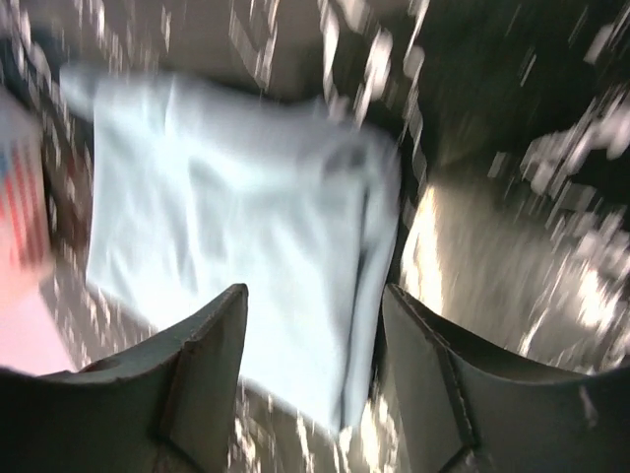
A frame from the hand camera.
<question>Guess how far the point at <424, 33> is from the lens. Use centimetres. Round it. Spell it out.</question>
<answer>Sixteen centimetres.</answer>
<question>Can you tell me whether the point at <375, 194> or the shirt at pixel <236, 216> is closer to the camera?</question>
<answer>The point at <375, 194>.</answer>
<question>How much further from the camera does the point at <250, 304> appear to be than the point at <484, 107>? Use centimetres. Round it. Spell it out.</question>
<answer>Nine centimetres.</answer>
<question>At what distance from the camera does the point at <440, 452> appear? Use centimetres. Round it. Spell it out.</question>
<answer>Eight centimetres.</answer>
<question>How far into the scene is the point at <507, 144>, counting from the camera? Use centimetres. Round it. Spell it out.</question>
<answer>Sixteen centimetres.</answer>
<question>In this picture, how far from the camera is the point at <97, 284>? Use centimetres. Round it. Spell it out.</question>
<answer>Thirty-four centimetres.</answer>
